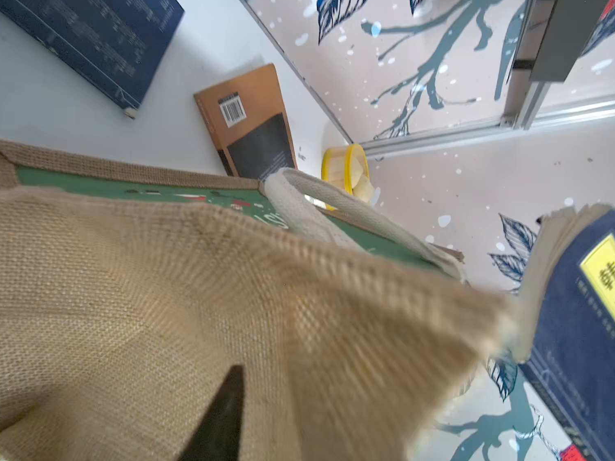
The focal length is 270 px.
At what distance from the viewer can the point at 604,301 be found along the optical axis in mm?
209

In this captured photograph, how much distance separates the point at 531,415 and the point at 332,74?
0.83 metres

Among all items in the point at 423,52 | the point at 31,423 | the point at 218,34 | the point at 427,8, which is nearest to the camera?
the point at 31,423

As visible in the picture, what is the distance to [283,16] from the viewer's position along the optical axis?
455 mm

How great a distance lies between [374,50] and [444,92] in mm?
223

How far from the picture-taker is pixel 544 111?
693 mm

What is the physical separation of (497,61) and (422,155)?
0.30 metres

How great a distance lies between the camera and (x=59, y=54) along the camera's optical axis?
0.602 feet

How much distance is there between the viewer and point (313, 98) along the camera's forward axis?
630 millimetres

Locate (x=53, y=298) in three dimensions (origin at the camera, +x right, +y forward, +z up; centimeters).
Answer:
(-15.6, 15.8, -3.9)

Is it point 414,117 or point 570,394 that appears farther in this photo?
point 414,117

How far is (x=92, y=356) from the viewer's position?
0.561ft

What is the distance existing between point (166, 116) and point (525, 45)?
0.41 m

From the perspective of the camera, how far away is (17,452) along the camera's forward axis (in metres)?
0.15

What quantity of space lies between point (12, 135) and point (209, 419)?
22.1 cm

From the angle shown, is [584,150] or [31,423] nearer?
[31,423]

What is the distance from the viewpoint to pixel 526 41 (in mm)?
323

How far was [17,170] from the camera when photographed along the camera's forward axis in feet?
0.54

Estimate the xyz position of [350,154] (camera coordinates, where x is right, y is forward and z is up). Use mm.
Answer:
(92, 604, 155)

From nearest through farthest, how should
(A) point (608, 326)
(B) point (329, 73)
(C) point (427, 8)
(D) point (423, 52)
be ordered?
(A) point (608, 326)
(C) point (427, 8)
(D) point (423, 52)
(B) point (329, 73)

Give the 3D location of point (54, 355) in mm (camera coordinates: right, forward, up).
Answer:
(-158, 162, -73)

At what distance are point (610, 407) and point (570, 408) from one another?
0.143ft

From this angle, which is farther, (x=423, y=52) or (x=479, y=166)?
(x=479, y=166)
